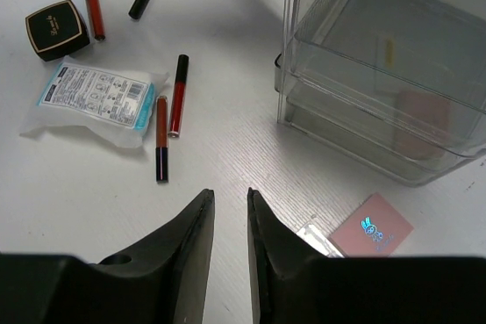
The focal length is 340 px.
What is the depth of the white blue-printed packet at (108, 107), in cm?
38.9
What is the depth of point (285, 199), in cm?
37.3
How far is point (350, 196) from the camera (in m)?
0.371
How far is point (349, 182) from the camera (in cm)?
37.6
